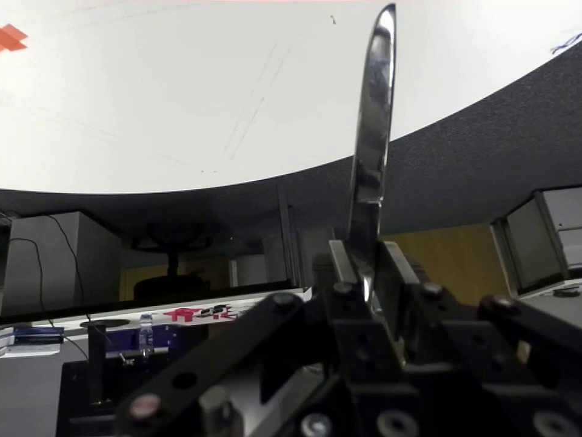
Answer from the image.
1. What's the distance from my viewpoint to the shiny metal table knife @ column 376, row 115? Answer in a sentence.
Its depth is about 0.15 m.
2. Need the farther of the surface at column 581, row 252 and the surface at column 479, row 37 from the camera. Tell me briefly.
Probably the surface at column 581, row 252.
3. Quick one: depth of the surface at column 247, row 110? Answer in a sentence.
I'd estimate 0.54 m.
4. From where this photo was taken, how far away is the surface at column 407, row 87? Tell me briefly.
Depth: 0.53 m.
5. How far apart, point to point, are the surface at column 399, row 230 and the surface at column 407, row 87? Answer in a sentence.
It comes to 3.27 m.
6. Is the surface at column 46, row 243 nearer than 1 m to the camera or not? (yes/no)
no
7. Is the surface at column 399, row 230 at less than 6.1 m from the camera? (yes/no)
yes
